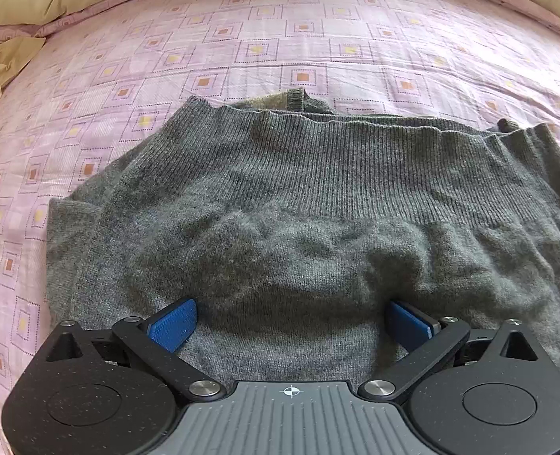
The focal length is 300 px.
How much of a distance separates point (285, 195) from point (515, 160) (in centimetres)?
16.6

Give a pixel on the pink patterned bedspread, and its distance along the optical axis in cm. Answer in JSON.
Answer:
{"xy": [255, 47], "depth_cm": 23.1}

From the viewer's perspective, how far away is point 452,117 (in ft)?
0.610

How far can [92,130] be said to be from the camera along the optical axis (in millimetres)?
209

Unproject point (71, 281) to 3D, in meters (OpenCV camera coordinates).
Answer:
(-0.128, 0.032, 0.146)

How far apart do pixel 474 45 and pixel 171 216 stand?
0.340 metres

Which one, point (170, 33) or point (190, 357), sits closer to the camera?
point (190, 357)

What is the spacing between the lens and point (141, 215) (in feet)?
0.530

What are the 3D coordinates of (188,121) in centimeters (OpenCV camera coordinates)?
(-5.9, -6.8, 17.5)

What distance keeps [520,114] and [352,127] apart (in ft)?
0.578

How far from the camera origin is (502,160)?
0.157 metres

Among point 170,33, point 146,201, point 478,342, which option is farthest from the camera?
point 170,33

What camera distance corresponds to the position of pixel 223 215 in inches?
6.14

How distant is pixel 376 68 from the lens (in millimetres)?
209

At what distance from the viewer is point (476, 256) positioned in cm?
13.1

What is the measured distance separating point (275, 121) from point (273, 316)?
0.385ft

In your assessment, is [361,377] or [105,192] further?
[105,192]

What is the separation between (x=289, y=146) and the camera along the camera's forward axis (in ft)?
0.571
